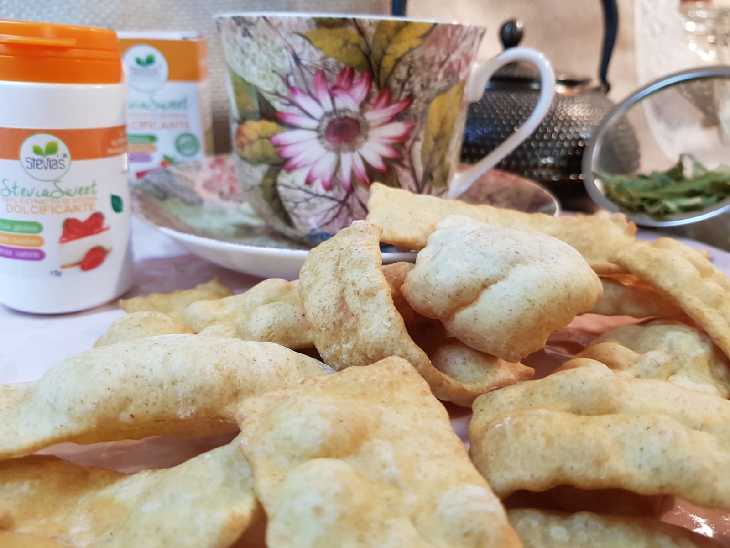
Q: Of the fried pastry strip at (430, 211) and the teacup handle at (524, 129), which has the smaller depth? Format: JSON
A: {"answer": "fried pastry strip"}
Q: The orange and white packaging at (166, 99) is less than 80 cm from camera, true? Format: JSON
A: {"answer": true}
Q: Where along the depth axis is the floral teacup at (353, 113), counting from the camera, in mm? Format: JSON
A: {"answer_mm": 287}
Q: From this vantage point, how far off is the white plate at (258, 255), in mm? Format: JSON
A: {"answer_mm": 271}
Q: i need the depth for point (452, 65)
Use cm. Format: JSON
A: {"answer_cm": 29.4}
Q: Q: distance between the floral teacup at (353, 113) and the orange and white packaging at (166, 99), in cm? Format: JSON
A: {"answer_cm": 14.3}
